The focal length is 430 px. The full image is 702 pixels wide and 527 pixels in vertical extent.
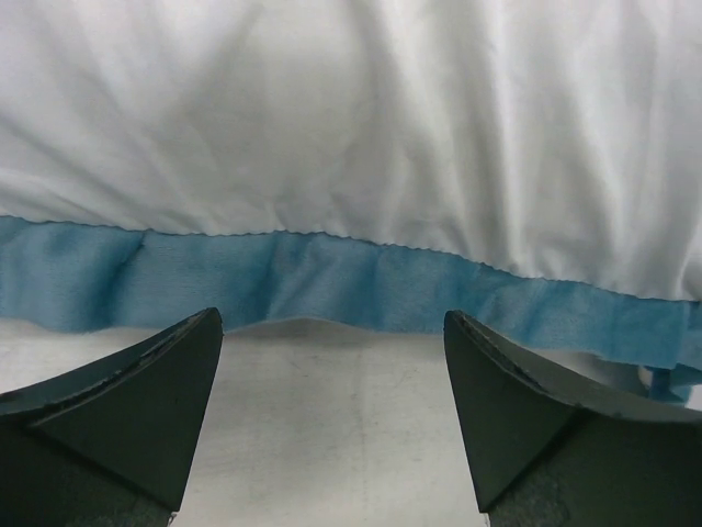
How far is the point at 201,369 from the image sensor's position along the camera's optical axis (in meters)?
0.13

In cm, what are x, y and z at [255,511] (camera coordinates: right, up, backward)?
(-5.5, -14.1, -24.9)

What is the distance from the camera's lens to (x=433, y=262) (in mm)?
178

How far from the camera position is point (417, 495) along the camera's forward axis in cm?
29.2

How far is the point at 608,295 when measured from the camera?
20.7 cm

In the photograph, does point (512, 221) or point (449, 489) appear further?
point (449, 489)

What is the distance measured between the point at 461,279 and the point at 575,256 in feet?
0.17

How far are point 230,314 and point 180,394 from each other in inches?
2.31

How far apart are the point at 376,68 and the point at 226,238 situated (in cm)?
8.5

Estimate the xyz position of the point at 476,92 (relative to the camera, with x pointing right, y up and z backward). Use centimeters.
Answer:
(3.7, 5.1, -12.5)

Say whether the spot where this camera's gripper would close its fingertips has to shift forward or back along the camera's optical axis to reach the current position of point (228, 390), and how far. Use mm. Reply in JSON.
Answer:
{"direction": "forward", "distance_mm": 99}

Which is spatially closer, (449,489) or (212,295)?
(212,295)

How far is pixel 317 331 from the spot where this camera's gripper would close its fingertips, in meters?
0.12

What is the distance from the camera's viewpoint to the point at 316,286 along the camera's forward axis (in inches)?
6.71

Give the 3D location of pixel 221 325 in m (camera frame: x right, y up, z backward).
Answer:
(-0.044, -0.019, -0.148)

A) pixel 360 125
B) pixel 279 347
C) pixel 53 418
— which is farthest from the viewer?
pixel 279 347

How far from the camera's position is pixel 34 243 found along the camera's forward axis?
146 millimetres

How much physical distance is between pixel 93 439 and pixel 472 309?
156mm

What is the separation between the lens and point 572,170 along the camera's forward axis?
0.15m

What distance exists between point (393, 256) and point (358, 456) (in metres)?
0.16

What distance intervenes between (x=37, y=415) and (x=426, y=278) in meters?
0.14

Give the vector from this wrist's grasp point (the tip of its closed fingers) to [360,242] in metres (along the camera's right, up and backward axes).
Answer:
(0.010, 0.028, -0.023)

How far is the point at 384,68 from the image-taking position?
11.3 cm

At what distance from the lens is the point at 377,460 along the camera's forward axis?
282 millimetres

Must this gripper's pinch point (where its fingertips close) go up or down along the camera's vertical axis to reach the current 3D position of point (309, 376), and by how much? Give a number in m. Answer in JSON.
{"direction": "down", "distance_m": 0.049}

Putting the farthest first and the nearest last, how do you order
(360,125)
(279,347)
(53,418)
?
(279,347), (360,125), (53,418)

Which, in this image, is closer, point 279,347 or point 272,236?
point 272,236
